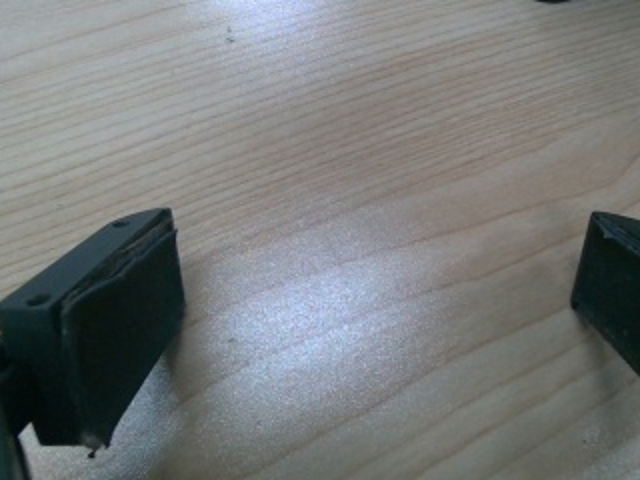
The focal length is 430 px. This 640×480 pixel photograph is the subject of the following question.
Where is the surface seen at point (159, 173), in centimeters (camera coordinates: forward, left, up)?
(11.2, 4.1, 1.7)

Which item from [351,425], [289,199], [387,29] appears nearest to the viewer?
[351,425]

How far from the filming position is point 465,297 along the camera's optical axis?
9.7 centimetres

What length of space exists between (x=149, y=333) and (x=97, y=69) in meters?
0.087

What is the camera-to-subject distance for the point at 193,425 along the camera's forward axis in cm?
8.9

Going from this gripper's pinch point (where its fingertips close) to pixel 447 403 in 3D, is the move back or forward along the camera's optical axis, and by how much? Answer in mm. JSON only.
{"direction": "back", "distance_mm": 23}

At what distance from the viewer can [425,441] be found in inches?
3.37

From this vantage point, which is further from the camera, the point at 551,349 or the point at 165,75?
the point at 165,75

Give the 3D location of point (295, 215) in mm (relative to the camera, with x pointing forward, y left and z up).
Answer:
(107, 6, 6)

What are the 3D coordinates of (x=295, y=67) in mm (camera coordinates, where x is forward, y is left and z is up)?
(125, 7, 50)

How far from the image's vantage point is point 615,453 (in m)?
0.083

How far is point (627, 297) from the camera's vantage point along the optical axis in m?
0.074

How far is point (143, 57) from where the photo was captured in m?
0.127

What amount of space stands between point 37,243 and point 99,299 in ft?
0.176

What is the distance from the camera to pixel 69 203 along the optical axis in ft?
0.359

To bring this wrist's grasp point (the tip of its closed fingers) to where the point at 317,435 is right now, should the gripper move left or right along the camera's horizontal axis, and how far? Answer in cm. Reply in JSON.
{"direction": "left", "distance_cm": 1.9}

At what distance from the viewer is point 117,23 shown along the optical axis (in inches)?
5.21

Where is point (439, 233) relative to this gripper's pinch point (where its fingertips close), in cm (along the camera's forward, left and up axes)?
(-0.8, -1.1, 0.8)

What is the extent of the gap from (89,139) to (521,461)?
127mm

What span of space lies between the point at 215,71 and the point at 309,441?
0.100 m

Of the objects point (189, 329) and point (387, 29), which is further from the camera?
point (387, 29)

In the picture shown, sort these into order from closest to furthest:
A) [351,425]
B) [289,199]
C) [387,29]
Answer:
[351,425] < [289,199] < [387,29]

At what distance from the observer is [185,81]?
124 mm

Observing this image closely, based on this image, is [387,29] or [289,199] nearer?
[289,199]

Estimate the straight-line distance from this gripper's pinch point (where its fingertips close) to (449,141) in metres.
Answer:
0.037

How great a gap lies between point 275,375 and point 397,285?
1.31 inches
